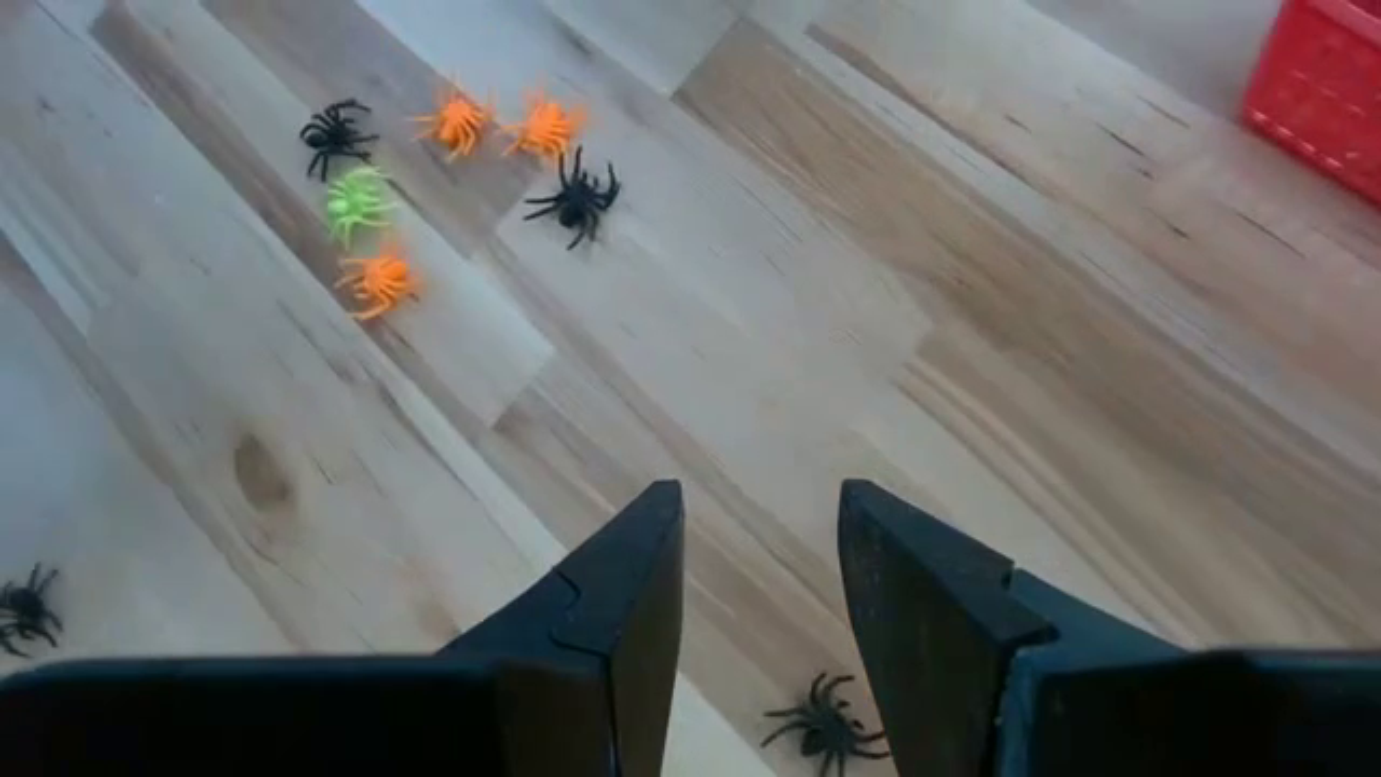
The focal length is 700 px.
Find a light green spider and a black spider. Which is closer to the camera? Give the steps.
Light green spider: pixel (357, 203), depth ≈ 26.2 cm
Black spider: pixel (831, 737), depth ≈ 19.6 cm
Comparison: 19.6 < 26.2
Closer: black spider
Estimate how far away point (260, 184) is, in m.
0.276
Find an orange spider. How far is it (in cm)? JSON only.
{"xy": [380, 279], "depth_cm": 25.4}
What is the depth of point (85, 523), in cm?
27.0
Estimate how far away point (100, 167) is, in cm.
29.8
